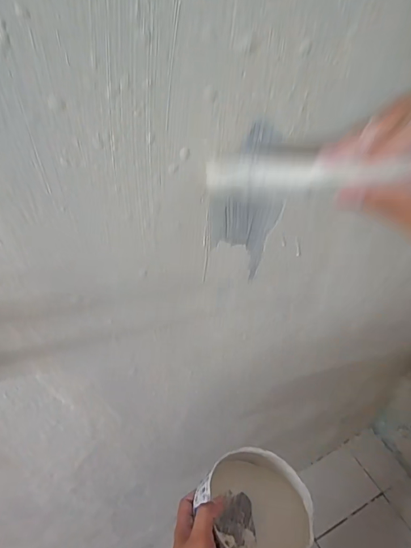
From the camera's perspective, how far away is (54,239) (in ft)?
0.910

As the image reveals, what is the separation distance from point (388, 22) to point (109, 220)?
261mm

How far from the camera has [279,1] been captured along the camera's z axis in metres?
0.250

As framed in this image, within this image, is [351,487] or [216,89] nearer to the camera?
[216,89]

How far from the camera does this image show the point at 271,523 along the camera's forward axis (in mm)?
527

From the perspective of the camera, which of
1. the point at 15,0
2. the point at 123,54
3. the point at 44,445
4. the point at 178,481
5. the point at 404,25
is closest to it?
the point at 15,0

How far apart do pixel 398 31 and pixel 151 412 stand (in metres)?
0.496

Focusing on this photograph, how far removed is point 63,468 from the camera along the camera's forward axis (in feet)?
1.632

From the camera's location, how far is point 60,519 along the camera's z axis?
23.37 inches

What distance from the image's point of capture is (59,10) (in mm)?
197

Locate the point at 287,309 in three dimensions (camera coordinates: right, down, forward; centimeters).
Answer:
(11.2, 5.0, 52.5)

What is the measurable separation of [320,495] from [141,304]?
53.04 inches

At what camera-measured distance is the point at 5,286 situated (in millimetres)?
279

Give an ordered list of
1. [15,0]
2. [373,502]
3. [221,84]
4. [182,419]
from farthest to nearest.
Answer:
[373,502] > [182,419] > [221,84] > [15,0]

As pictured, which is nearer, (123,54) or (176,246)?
(123,54)

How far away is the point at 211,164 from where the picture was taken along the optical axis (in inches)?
11.96

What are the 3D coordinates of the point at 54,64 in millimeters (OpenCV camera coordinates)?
(-81, -112, 210)

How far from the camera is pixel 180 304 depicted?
0.400 metres

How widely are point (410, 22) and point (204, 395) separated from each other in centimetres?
48.9

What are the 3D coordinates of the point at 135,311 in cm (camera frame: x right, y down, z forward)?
(-6.8, 3.7, 36.9)

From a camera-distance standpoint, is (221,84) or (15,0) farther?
(221,84)

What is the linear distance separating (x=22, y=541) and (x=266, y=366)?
1.563 ft

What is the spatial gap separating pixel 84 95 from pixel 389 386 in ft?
3.959
